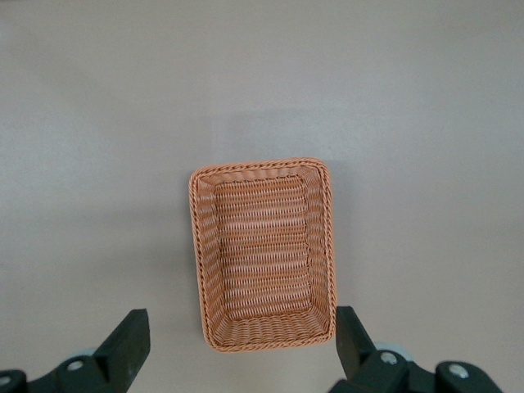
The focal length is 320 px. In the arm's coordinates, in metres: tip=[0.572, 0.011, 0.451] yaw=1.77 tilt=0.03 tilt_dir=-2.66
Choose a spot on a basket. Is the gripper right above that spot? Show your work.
Basket: at (260, 214)
Where the gripper would land: (258, 209)
Offset right in the picture ≈ 0.005 m
Offset up in the picture ≈ -0.010 m
Picture right, in the arm's axes = (cos(yaw), sin(yaw)) = (cos(1.77), sin(1.77)) = (-0.198, 0.980)
Picture up, in the arm's axes = (-sin(yaw), cos(yaw)) = (-0.980, -0.198)
Move = offset right · picture right + offset up · picture up = 0.005 · (-0.198, 0.980) + (-0.010) · (-0.980, -0.198) = (0.009, 0.007) m
Goal = tip + move = (0.572, 0.011) + (0.009, 0.007) = (0.581, 0.018) m
Distance to move = √(0.009² + 0.007²) = 0.011 m
Lined up (within 0.02 m)? 0.011 < 0.02, so yes
